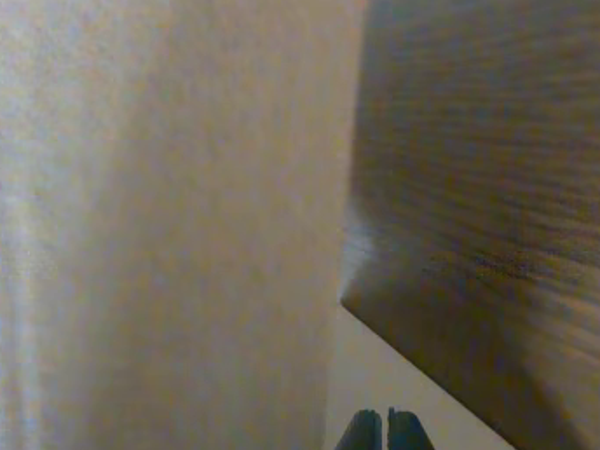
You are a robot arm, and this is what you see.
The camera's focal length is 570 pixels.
Prompt: I want the one farther from the camera, the point at (496, 114) or the point at (597, 27).
Response: The point at (496, 114)

Prompt: What's the distance to the point at (538, 89) from the camera position, in millimeters? Roughly is fine. Write numbers in words.
Response: One hundred thirty-two millimetres

Prompt: The point at (527, 58) is how far from the camera, in millimeters? Roughly is fine. Write numbers in words.
Response: One hundred thirty-three millimetres

Prompt: Which is closest to the camera between the point at (562, 306) and the point at (400, 0)?
Response: The point at (562, 306)

Prompt: How far is the point at (513, 431) from me, looking through this camera, in millimeters? Roughly is fine. Write numbers in words.
Response: One hundred seventy-two millimetres

Prompt: Please compute the straight-line distance between the point at (527, 58) and the point at (597, 27). Answer in millimeters. Roughly is fine. Write numbers in words.
Response: Twenty-two millimetres

